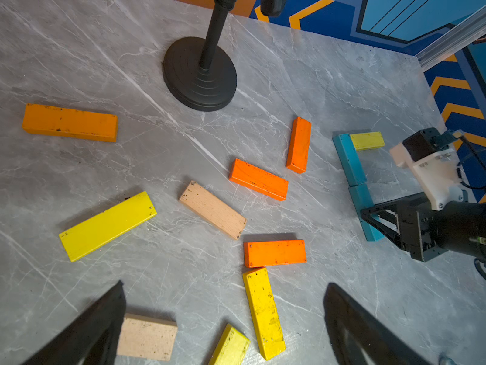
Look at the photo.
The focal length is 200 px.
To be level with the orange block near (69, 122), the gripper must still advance 17 cm.
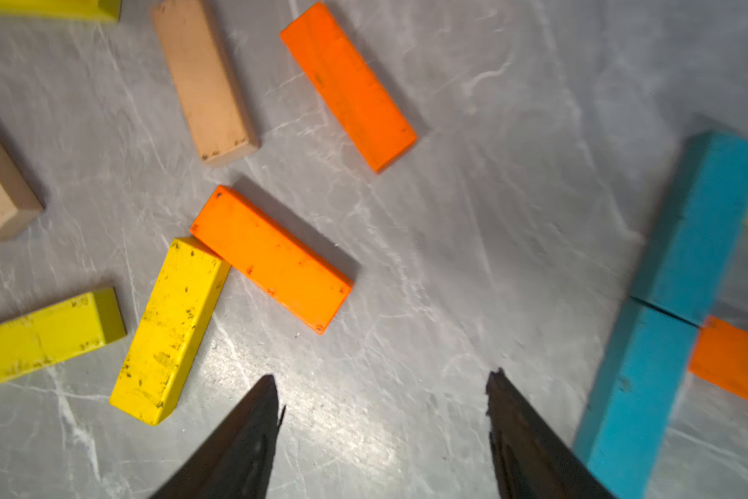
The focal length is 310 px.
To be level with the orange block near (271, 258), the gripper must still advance 8 cm.
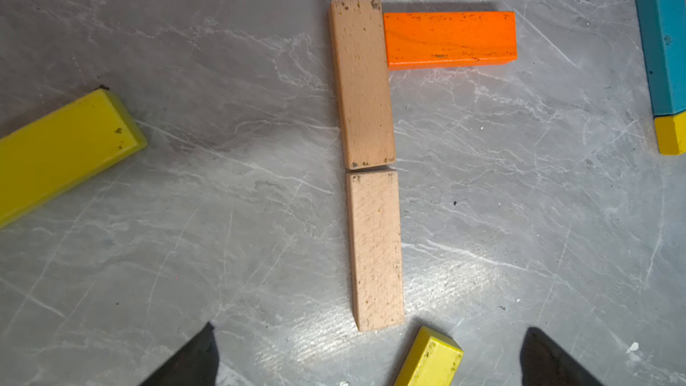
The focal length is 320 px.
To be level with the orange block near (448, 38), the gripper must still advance 14 cm.
